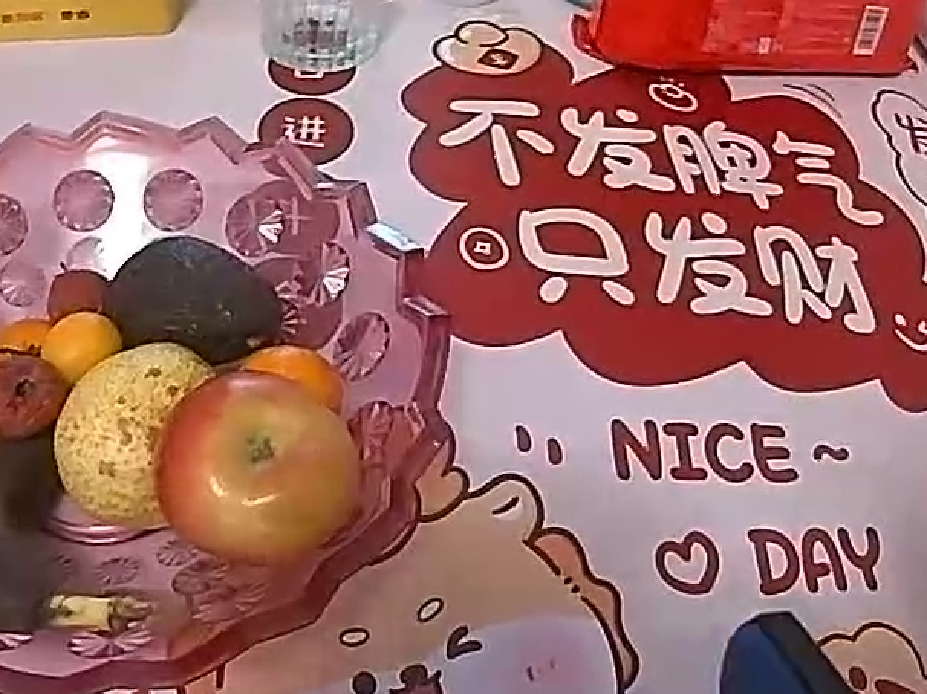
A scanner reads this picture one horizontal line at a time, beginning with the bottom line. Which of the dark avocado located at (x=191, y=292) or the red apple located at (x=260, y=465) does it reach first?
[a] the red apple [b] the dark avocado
a
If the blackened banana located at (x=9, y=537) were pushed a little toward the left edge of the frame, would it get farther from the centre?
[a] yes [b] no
a
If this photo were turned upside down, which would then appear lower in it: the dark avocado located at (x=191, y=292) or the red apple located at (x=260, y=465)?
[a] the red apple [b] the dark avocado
b
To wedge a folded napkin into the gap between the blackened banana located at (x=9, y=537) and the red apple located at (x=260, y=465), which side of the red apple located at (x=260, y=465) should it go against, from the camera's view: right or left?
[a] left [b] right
a
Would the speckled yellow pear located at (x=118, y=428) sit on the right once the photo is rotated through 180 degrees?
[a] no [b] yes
b
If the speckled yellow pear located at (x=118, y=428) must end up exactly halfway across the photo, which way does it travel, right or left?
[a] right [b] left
a
